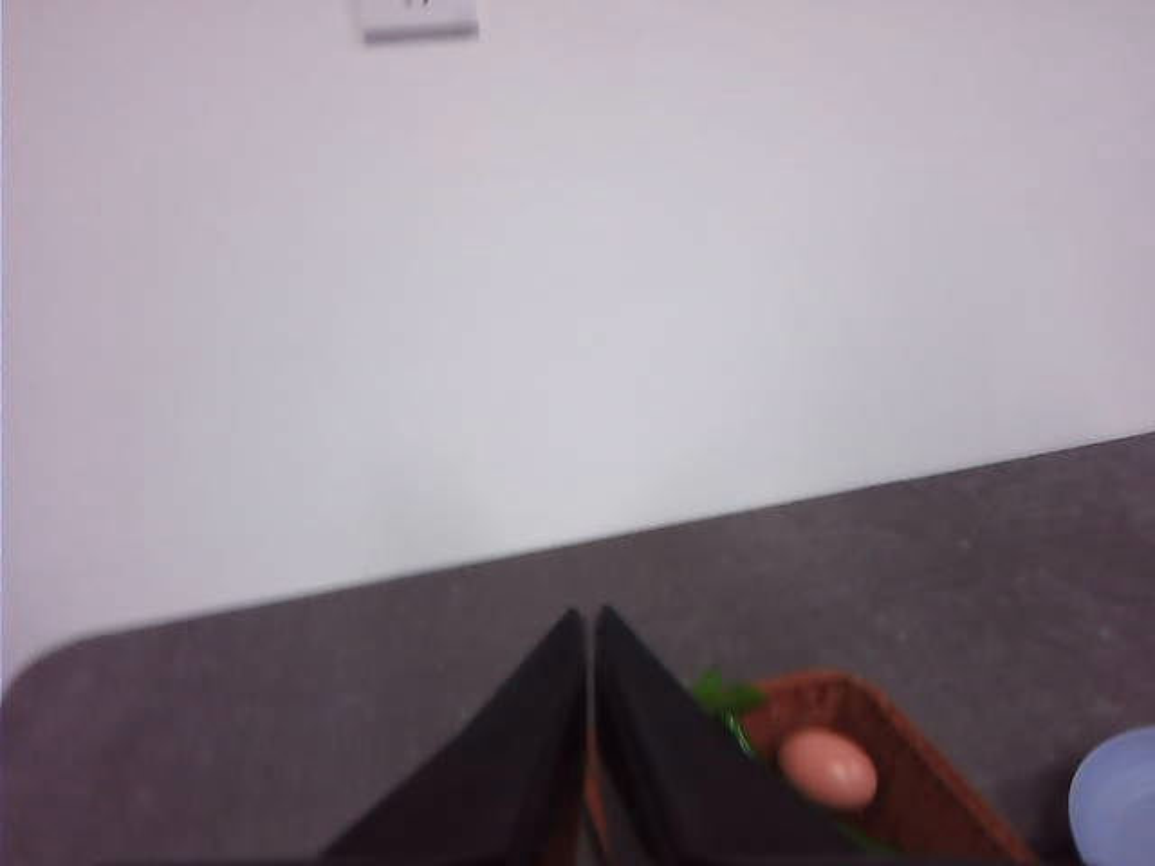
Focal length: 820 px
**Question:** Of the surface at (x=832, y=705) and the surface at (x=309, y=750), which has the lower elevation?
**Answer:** It's the surface at (x=309, y=750).

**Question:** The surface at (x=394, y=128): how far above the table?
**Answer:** It's 404mm up.

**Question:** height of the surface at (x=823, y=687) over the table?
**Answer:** Its height is 61mm.

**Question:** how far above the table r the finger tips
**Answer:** I'd estimate 353mm.

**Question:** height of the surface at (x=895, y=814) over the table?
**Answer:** It's 26mm up.

